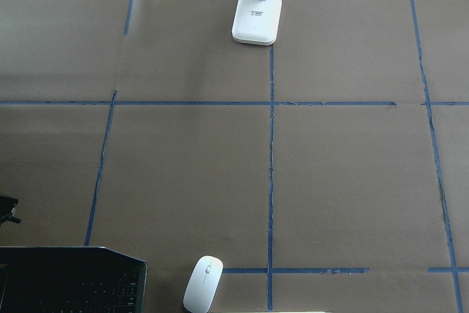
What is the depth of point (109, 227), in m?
0.787
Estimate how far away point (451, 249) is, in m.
0.775
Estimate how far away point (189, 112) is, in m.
0.886
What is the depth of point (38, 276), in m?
0.731
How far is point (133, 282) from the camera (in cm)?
73.5
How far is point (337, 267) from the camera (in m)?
0.759
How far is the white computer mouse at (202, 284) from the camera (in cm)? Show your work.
Endpoints: (189, 280), (216, 289)
Actual size ≈ 5.8 cm
Size in pixels = √((216 - 189)² + (289 - 280)²) = 28 px
Focal length ≈ 350 px
Distance = focal length × actual size / size in pixels = 350 × 5.8 / 28 = 72.5 cm
